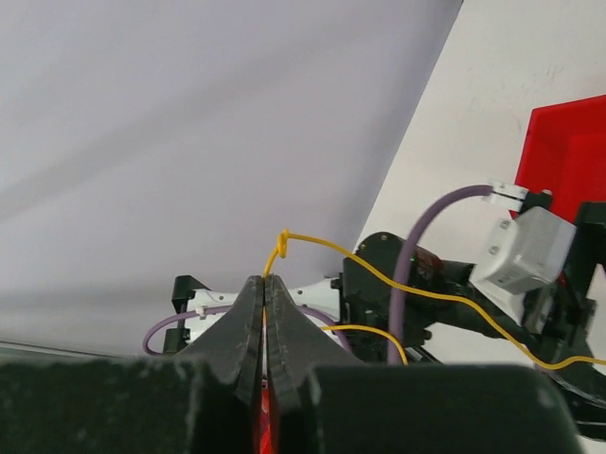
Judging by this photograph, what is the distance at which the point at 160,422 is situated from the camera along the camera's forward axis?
0.029 metres

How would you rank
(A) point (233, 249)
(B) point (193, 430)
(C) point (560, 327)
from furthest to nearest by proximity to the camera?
1. (A) point (233, 249)
2. (C) point (560, 327)
3. (B) point (193, 430)

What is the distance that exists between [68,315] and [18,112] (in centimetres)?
39.7

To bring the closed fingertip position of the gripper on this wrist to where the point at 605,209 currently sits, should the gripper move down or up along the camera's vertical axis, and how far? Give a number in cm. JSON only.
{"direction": "up", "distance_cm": 3.0}

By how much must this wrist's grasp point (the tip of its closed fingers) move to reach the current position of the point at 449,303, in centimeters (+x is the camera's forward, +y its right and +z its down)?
(18.6, 13.0, 4.2)

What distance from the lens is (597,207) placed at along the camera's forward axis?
296mm

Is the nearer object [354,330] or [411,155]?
[354,330]

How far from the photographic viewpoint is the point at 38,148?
668 mm

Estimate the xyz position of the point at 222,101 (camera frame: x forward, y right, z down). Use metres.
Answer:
(0.774, -0.156, -0.242)

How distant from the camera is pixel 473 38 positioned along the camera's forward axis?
0.810 m

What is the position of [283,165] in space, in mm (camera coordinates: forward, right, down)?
(867, -44, -130)

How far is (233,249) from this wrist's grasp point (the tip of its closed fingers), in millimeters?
747

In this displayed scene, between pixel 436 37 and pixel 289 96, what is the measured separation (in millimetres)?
367

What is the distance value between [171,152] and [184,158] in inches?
1.01

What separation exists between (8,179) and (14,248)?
0.130m

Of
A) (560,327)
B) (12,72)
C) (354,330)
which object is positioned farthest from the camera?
(12,72)

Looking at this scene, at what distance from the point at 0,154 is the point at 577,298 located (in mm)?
805

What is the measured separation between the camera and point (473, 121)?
750 mm

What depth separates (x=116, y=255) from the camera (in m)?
0.784

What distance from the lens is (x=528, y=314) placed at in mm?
277

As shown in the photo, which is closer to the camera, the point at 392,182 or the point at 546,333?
the point at 546,333

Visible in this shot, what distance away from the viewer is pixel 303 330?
9.0 centimetres

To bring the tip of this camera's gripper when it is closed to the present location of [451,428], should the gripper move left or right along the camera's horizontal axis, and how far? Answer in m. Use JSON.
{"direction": "right", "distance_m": 0.025}

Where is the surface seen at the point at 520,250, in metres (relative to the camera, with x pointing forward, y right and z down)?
(0.237, 0.120, 0.013)

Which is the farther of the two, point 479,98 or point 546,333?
point 479,98

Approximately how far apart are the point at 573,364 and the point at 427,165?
0.595 meters

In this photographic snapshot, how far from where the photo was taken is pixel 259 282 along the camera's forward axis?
13.3cm
